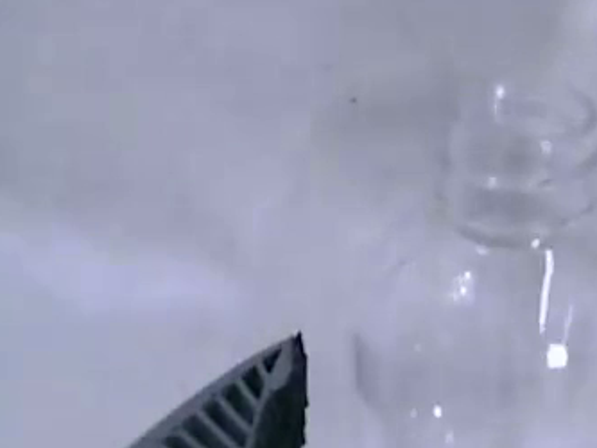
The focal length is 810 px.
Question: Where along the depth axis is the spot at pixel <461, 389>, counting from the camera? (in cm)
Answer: ~14.5 cm

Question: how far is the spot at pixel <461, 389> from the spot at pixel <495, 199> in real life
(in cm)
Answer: ~4.0 cm

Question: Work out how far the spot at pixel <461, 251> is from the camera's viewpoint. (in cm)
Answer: ~13.0 cm

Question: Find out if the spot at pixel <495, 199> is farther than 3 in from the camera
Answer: yes

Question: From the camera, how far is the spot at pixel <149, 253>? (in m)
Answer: ~0.137 m

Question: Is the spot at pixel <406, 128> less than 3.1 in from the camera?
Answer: no

